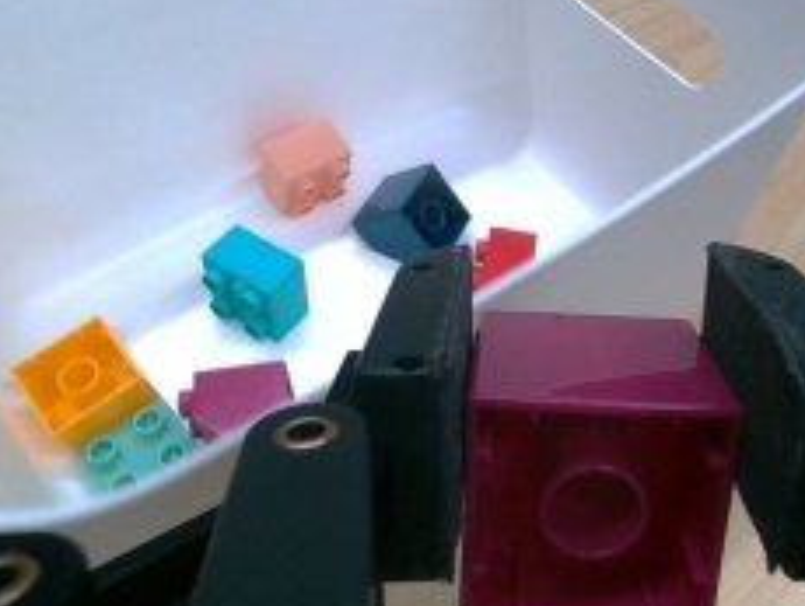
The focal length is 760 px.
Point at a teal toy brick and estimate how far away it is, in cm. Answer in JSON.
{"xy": [253, 274], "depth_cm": 26.8}
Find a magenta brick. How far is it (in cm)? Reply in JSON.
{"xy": [239, 394], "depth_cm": 24.9}
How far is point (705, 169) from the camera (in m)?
0.179
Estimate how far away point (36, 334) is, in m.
0.275
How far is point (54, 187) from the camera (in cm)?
26.6
